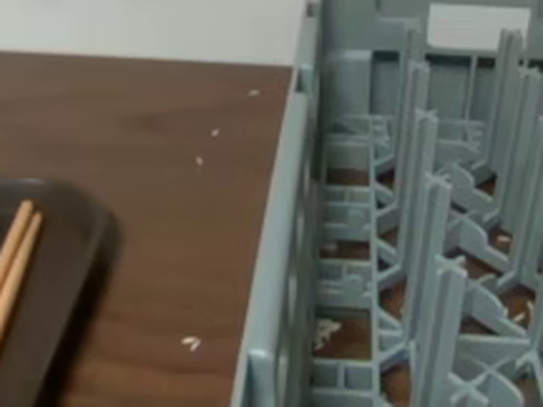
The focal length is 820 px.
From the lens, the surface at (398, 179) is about 44.0 centimetres away.
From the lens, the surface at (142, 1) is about 59.6 centimetres away.
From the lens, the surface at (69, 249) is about 40.3 centimetres away.
